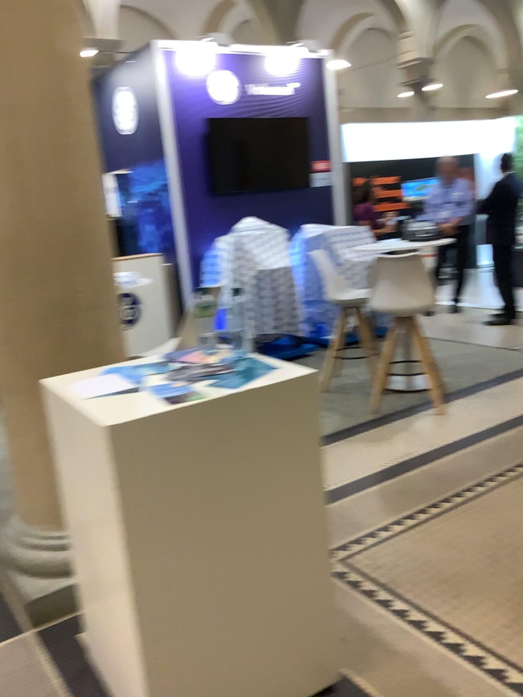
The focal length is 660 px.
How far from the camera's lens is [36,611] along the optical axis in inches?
99.5

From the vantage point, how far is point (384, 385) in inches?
183

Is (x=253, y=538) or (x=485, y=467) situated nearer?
(x=253, y=538)

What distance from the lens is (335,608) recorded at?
2380 millimetres

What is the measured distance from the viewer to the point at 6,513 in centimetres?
332

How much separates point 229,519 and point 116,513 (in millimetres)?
293

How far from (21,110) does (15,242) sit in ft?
1.53

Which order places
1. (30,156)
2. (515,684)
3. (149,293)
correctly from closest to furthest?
(515,684) < (30,156) < (149,293)

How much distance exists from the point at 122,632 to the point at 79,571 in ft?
1.01

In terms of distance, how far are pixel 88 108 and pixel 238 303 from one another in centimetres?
98

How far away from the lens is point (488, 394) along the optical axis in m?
4.55

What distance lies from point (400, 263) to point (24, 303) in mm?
2591

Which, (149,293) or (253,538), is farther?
(149,293)

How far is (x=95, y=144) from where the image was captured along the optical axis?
7.88ft

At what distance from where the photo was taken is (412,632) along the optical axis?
2228 millimetres

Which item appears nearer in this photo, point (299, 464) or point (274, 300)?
point (299, 464)

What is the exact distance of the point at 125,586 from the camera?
161 cm

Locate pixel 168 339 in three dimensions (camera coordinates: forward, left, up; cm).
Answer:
(270, 38, 4)

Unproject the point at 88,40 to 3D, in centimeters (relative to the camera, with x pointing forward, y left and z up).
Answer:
(234, 63, 112)

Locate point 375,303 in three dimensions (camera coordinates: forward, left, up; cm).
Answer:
(429, -75, 30)

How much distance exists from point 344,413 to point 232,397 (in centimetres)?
284

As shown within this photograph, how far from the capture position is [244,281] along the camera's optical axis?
2018 millimetres

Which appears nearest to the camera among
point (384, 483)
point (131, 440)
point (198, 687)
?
point (131, 440)
